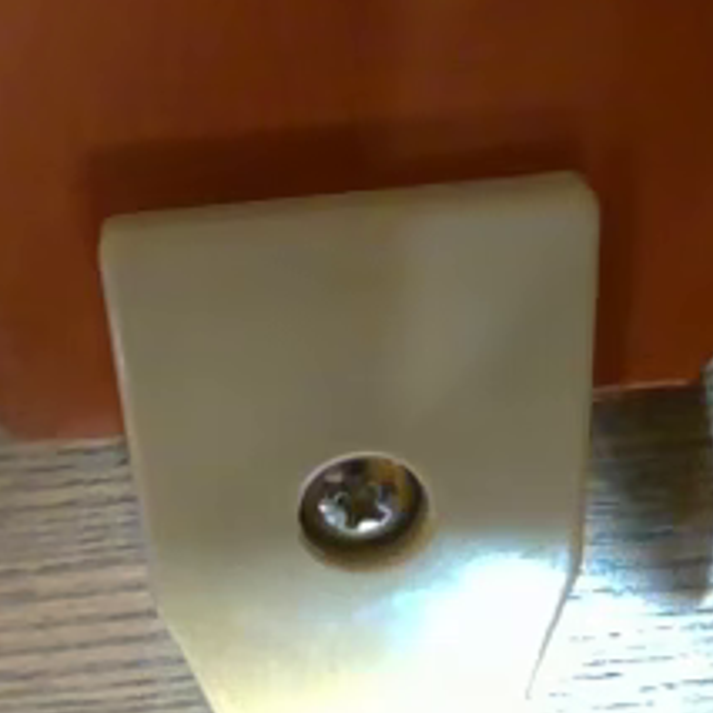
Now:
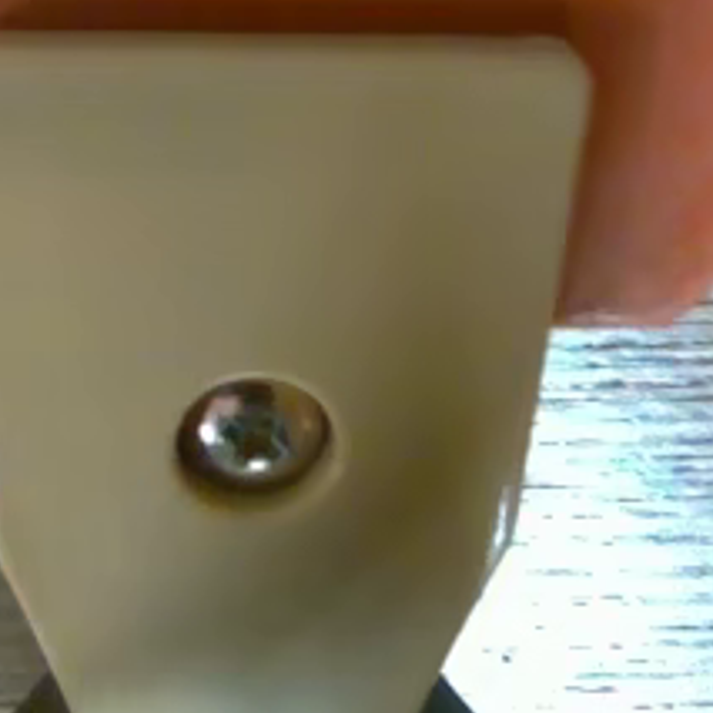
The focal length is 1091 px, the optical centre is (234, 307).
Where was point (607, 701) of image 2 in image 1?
[614, 685]
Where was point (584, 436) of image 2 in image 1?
hidden
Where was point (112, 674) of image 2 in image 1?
moved
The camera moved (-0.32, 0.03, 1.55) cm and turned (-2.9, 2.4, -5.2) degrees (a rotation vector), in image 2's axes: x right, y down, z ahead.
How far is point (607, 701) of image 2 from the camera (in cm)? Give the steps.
In image 1: (614, 685)
Lens distortion: small
With the camera's turn undone = (614, 685) rotated by (2.9, -2.4, 5.2) degrees = (526, 650)
Parallax in x = 526 - 607 = -81 px
Pixels from centre = 526 - 234 = 292 px
Depth = (focal length × move right - pixels from centre × move ahead) / parallax = (1091 × (-0.32) - 292 × 1.55) / (-81) = (-349.12 - 452.6) / (-81) = -801.72 / (-81) = 9.9 cm
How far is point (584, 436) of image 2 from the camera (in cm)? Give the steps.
In image 1: hidden, so can't triangulate
Estimated depth ≈ 8.6 cm
